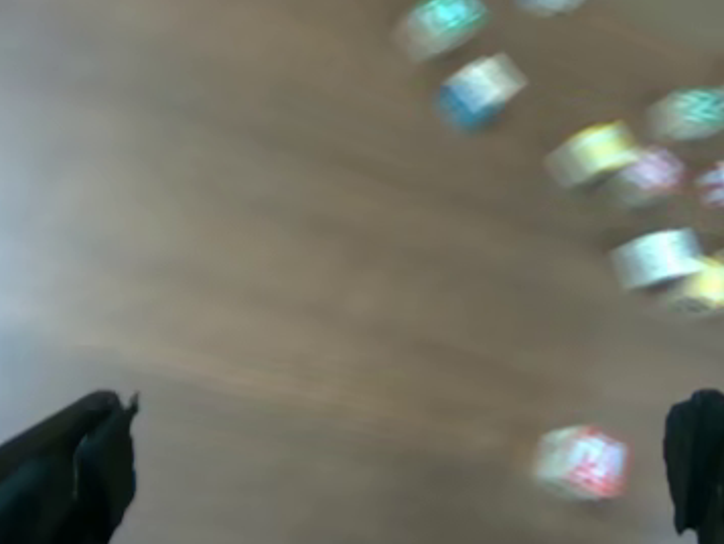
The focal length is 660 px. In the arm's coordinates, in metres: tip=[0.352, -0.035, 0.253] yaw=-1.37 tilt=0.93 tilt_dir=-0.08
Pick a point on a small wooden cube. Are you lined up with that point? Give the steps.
Small wooden cube: pixel (581, 461)
Where the gripper would land if lowered vertically: (212, 468)
Gap right in the picture ≈ 0.210 m
Gap up in the picture ≈ 0.007 m
Picture right, in the arm's axes = (cos(yaw), sin(yaw)) = (cos(-1.37), sin(-1.37)) = (0.199, -0.980)
Picture up, in the arm's axes = (-sin(yaw), cos(yaw)) = (0.980, 0.199)
Move = gap right × picture right + gap up × picture up = 0.210 × (0.199, -0.980) + 0.007 × (0.980, 0.199) = (0.049, -0.204) m
Goal = tip + move = (0.352, -0.035) + (0.049, -0.204) = (0.401, -0.239) m
Length of the move = √(0.049² + (-0.204)²) = 0.210 m
Lined up (within 0.02 m)? 0.210 ≥ 0.02, so no
